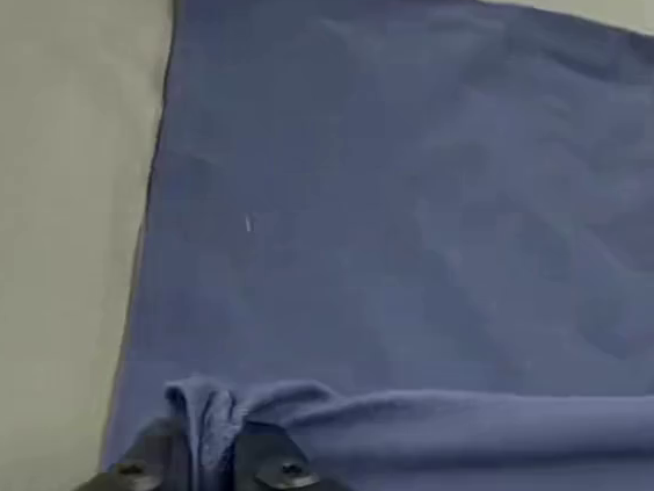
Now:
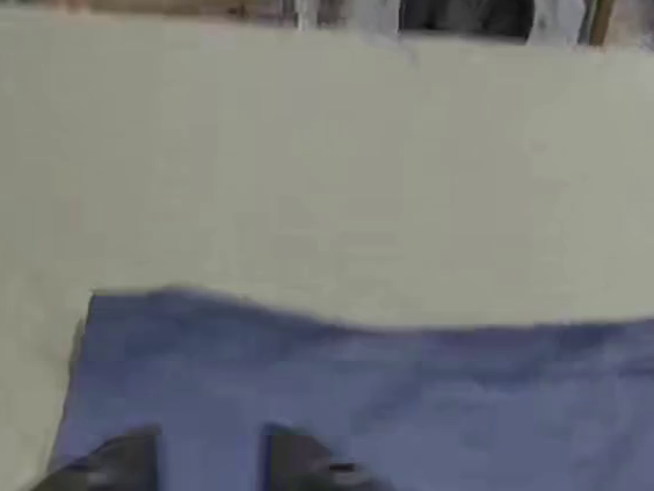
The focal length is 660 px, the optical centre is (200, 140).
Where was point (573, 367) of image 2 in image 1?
[643, 77]
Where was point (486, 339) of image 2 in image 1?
[568, 32]
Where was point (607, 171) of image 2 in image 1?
out of view
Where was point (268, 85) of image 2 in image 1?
out of view
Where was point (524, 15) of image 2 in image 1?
out of view
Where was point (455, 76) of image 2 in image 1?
out of view
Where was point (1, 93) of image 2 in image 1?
out of view
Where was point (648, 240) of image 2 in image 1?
out of view
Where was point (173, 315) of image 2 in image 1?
out of view
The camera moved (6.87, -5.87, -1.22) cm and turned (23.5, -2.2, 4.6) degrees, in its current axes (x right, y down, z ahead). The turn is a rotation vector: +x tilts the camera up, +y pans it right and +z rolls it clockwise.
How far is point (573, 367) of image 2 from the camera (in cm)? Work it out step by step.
Match in image 1: (643, 77)
Lens distortion: too large to triangulate
Depth by eye ≈ 35.6 cm
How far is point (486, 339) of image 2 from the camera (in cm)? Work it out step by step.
Match in image 1: (568, 32)
Lens distortion: too large to triangulate
Depth by eye ≈ 37.9 cm
